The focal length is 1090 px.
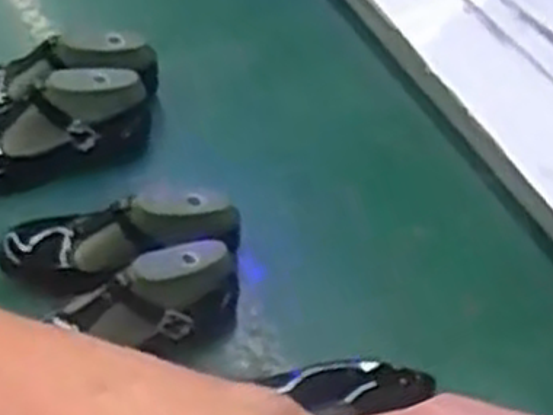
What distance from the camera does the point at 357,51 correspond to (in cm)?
105.1

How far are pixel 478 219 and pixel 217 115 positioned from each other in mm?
279

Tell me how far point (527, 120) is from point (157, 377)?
683 mm

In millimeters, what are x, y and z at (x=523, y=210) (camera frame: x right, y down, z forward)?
(213, 3, 944)

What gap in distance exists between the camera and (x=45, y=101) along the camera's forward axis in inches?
36.66

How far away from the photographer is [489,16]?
1.083 meters

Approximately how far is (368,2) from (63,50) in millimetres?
304

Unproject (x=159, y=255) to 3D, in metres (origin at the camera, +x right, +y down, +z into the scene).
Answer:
(-0.089, 0.037, 0.830)

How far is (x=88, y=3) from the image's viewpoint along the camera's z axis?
1.294 meters

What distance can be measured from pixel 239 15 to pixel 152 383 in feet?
2.506

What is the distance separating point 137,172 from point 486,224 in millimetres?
309

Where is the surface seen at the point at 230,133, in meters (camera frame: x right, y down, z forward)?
(-0.045, -0.072, 1.066)

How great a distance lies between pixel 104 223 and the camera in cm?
87.1

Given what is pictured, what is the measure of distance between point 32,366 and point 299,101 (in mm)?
705

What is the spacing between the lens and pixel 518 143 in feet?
3.192

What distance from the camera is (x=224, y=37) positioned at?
108.5 centimetres

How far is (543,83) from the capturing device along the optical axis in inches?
40.86

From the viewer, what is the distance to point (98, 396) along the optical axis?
0.376 meters
